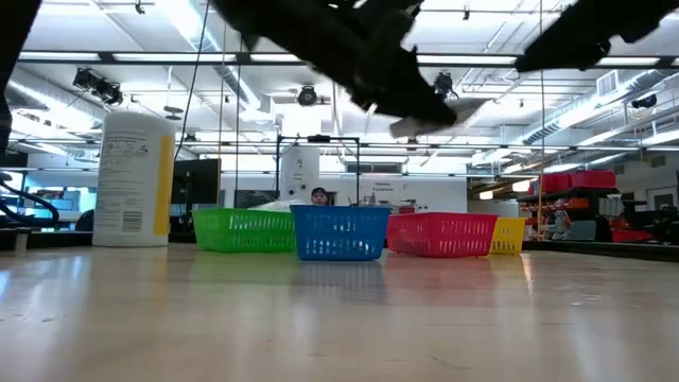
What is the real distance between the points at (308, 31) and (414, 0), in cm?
9.4
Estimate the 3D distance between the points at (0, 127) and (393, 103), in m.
0.439
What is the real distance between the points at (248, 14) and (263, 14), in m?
0.015
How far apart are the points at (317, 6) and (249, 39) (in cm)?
7.2
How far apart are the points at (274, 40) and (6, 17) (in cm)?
30.5
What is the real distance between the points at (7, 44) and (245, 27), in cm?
29.1
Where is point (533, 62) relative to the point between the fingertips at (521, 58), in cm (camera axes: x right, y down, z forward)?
1.8, -0.2, 1.3
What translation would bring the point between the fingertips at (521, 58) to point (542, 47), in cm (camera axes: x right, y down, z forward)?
0.4, 0.0, -2.5
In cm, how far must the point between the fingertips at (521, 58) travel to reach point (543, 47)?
2.6
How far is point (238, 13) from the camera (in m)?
0.318
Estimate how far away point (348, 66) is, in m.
0.241
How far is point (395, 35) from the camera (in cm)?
23.3
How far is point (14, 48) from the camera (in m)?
0.389
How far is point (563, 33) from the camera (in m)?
0.281
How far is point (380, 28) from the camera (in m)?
0.234
